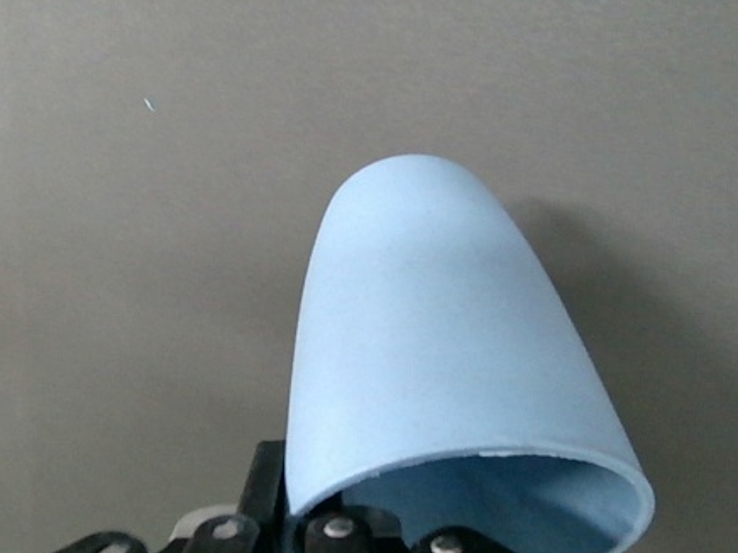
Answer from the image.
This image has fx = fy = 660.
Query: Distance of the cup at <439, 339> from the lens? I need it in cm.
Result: 13.3 cm
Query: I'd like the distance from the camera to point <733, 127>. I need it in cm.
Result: 19.2 cm
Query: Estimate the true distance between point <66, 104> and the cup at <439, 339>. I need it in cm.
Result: 32.0 cm
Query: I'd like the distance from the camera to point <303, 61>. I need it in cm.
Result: 27.2 cm
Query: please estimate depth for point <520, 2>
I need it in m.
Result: 0.219 m
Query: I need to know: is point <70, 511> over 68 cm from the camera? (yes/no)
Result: No
